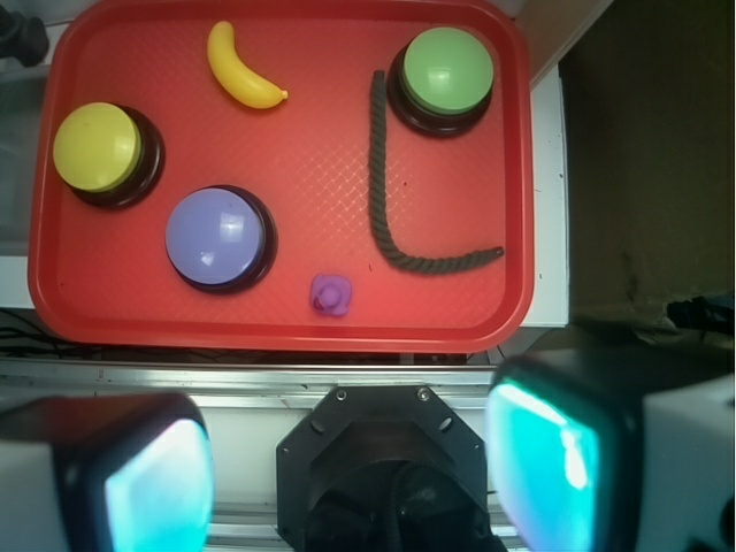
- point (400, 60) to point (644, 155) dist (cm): 18.6
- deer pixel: Not visible
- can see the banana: 1
